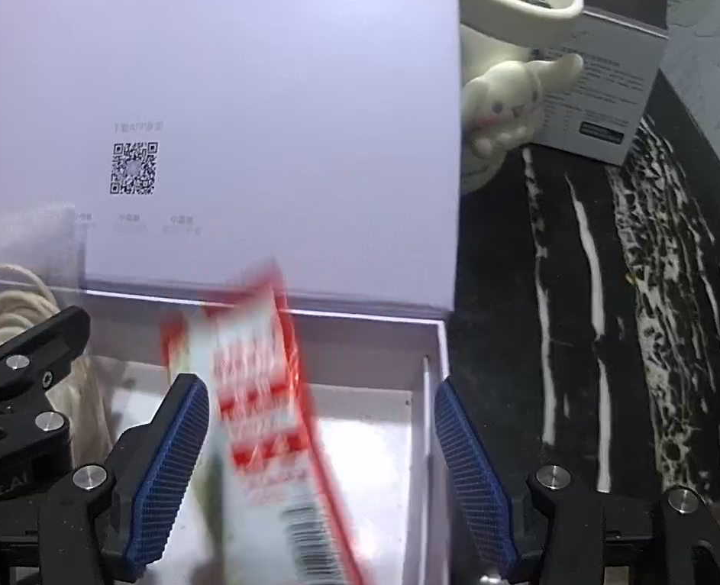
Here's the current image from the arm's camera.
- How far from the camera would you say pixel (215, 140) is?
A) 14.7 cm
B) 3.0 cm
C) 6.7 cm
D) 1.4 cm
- A) 14.7 cm
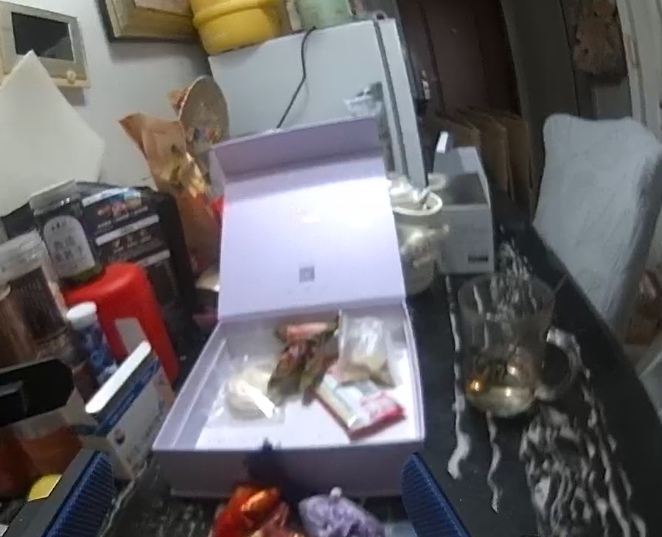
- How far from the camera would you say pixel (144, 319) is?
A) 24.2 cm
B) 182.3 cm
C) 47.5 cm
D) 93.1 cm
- C) 47.5 cm
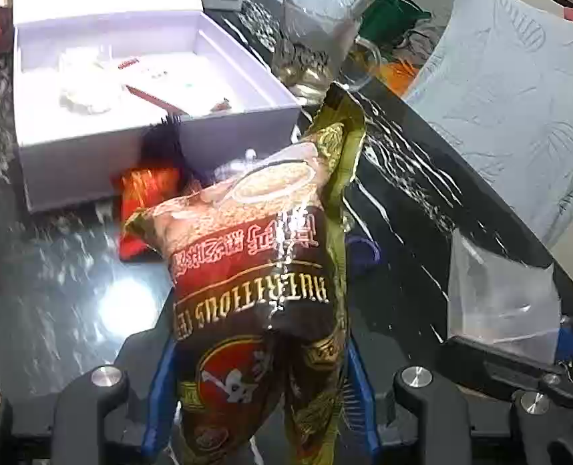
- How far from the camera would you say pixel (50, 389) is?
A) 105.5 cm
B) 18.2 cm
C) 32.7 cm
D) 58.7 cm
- B) 18.2 cm
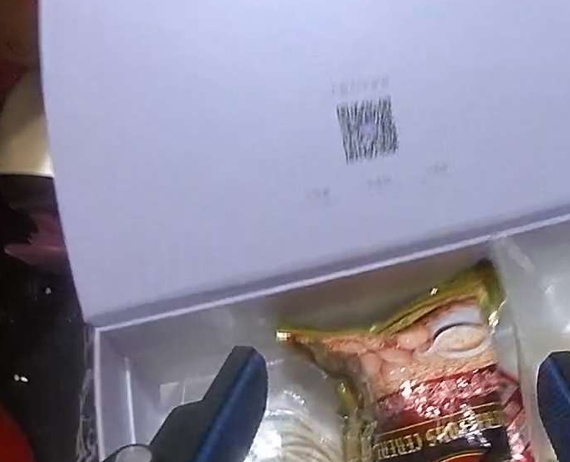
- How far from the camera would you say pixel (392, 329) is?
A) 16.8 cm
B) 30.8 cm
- A) 16.8 cm
